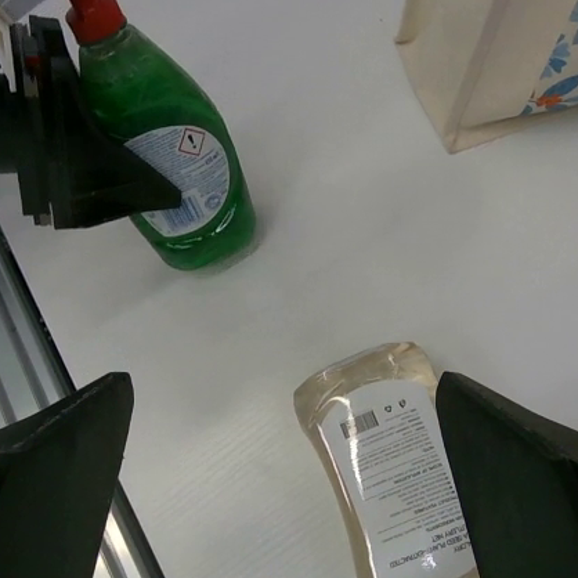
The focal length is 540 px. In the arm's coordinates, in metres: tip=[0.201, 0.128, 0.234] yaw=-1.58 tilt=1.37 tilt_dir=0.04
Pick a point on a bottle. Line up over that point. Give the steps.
Bottle: at (143, 98)
Where the gripper would land: (358, 495)
Gap right in the picture ≈ -0.097 m
Gap up in the picture ≈ 0.205 m
Picture right, in the arm's axes = (cos(yaw), sin(yaw)) = (cos(-1.58), sin(-1.58)) = (-0.009, -1.000)
Picture up, in the arm's axes = (-sin(yaw), cos(yaw)) = (1.000, -0.009)
Move = gap right · picture right + gap up · picture up = -0.097 · (-0.009, -1.000) + 0.205 · (1.000, -0.009) = (0.206, 0.095) m
New position = tip + move = (0.201, 0.128) + (0.206, 0.095) = (0.407, 0.223) m
Length of the move = √(0.206² + 0.095²) = 0.227 m
Lined up before the move (within 0.02 m)? 0.227 ≥ 0.02, so no
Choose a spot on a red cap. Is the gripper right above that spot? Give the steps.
Red cap: at (94, 15)
Where the gripper would land: (358, 495)
Gap right in the picture ≈ -0.107 m
Gap up in the picture ≈ 0.225 m
Picture right, in the arm's axes = (cos(yaw), sin(yaw)) = (cos(-1.58), sin(-1.58)) = (-0.009, -1.000)
Picture up, in the arm's axes = (-sin(yaw), cos(yaw)) = (1.000, -0.009)
Move = gap right · picture right + gap up · picture up = -0.107 · (-0.009, -1.000) + 0.225 · (1.000, -0.009) = (0.226, 0.105) m
New position = tip + move = (0.201, 0.128) + (0.226, 0.105) = (0.427, 0.233) m
Length of the move = √(0.226² + 0.105²) = 0.249 m
Lined up (within 0.02 m)? 0.249 ≥ 0.02, so no
